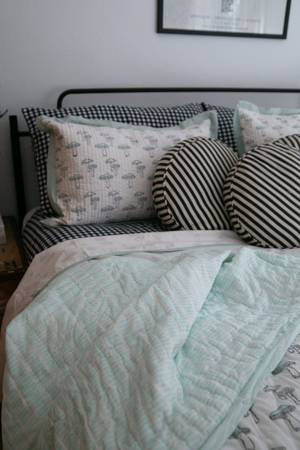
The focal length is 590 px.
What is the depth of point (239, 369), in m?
1.387
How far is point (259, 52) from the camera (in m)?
2.786
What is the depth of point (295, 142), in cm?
224.0
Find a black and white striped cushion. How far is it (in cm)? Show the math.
Pixel: (193, 185)
Opposite edges: (182, 229), (204, 138)
Apparent size = sqrt((204 - 182)^2 + (229 - 138)^2) = 94 px
Physical size: about 33.6 cm
Depth = focal length * physical size / apparent size = 590 * 33.6 / 94 = 210.9 cm
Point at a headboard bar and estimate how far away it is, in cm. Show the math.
Pixel: (17, 166)
Opposite edges: (14, 115), (20, 228)
Apparent size = sqrt((20 - 14)^2 + (228 - 115)^2) = 113 px
Physical size: about 46.6 cm
Depth = focal length * physical size / apparent size = 590 * 46.6 / 113 = 243.3 cm
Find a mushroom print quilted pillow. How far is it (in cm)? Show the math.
Pixel: (108, 166)
Opposite edges: (48, 189), (217, 125)
Apparent size = sqrt((217 - 48)^2 + (189 - 125)^2) = 181 px
Physical size: about 66.1 cm
Depth = focal length * physical size / apparent size = 590 * 66.1 / 181 = 215.5 cm
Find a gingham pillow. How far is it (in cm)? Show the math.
Pixel: (97, 114)
Opposite edges: (33, 150), (200, 104)
Apparent size = sqrt((200 - 33)^2 + (150 - 104)^2) = 173 px
Physical size: about 68.2 cm
Depth = focal length * physical size / apparent size = 590 * 68.2 / 173 = 232.6 cm
